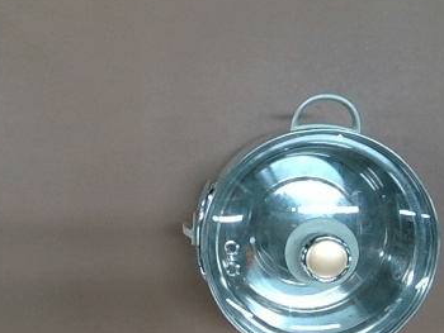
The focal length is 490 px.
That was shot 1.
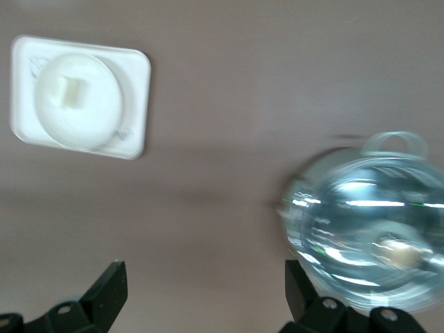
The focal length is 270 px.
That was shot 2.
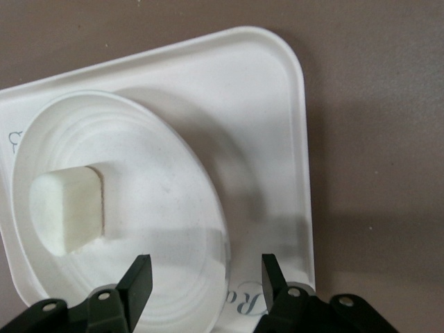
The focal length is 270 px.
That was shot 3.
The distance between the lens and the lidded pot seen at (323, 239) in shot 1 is 17.9 inches.
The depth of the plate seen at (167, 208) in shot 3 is 7.9 inches.
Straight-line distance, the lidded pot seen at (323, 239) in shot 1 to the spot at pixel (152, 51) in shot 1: 13.1 inches.
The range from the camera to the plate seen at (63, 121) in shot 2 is 23.0 inches.
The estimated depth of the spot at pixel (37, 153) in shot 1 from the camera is 25.3 inches.
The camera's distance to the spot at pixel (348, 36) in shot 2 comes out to 18.8 inches.
